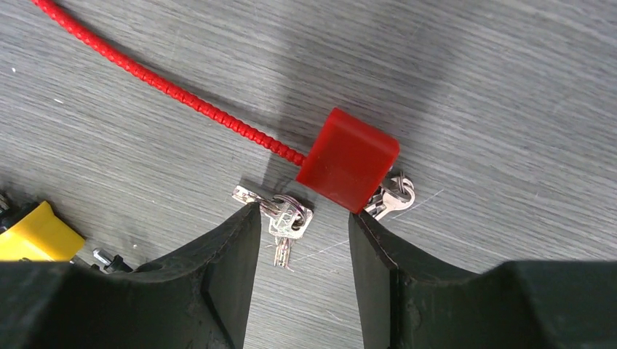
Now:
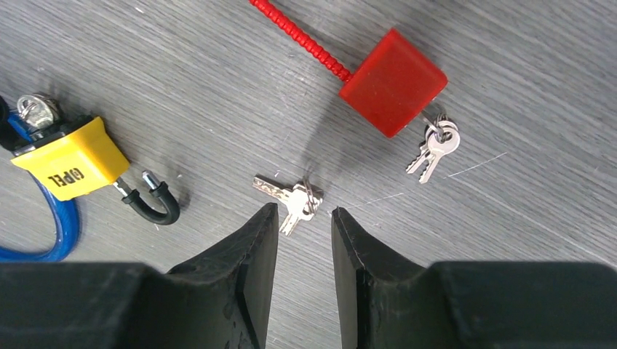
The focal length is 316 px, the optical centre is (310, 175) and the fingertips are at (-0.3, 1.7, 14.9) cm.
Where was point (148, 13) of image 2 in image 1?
[67, 102]
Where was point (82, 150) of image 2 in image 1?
[28, 239]
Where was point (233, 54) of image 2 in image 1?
[156, 131]
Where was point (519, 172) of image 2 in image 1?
[461, 206]
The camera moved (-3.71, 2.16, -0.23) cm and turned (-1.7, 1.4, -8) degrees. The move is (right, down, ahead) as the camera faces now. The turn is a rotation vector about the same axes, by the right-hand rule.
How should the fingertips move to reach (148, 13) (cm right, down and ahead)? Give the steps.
Same point in image 1: (67, 102)
Lens distortion: small
Without the rotation = (67, 102) rotated by (1.7, -1.4, 8) degrees = (66, 56)
Disparity in x = 66 − 148 = -82 px
Pixels from centre = 66 − 310 = -244 px
Depth = (focal length × move right − pixels from centre × move ahead) / disparity = (316 × (-3.71) − (-244) × (-0.23)) / (-82) = (-1172.36 − 56.12) / (-82) = -1228.48 / (-82) = 15.0 cm
Right of the camera ≈ -7.8 cm
Down from the camera ≈ -7.8 cm
Offset = (right, down, depth) − fingertips = (-7.8, -7.8, 15.0) − (-0.3, 1.7, 14.9) = (-7.5, -9.5, 0.1) cm
Between the fingers? no
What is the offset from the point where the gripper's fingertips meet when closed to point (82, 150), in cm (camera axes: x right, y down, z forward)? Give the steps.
Same point in image 1: (28, 239)
Lens distortion: small
Without the rotation = (28, 239) rotated by (1.7, -1.4, 8) degrees = (9, 190)
Disparity in x = 9 − 82 = -73 px
Pixels from centre = 9 − 310 = -301 px
Depth = (focal length × move right − pixels from centre × move ahead) / disparity = (316 × (-3.71) − (-301) × (-0.23)) / (-73) = (-1172.36 − 69.23) / (-73) = -1241.59 / (-73) = 17.0 cm
Right of the camera = (x − centre x) × depth / focal length = (82 − 310) × 17.0 / 316 = -12.3 cm
Down from the camera = (y − centre y) × depth / focal length = (150 − 175) × 17.0 / 316 = -1.3 cm
Offset = (right, down, depth) − fingertips = (-12.3, -1.3, 17.0) − (-0.3, 1.7, 14.9) = (-12.0, -3.0, 2.1) cm
Between the fingers? no
